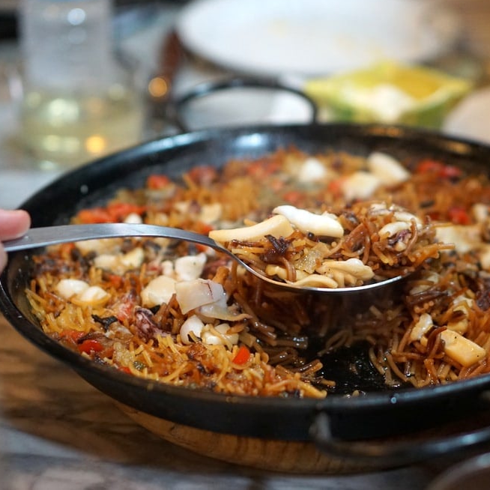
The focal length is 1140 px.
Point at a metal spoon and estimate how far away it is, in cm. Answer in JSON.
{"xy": [159, 231], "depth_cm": 46.7}
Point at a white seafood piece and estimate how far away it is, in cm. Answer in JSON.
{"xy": [255, 231], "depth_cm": 47.9}
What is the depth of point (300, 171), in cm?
59.1
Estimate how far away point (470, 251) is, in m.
0.531
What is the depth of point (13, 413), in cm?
49.1
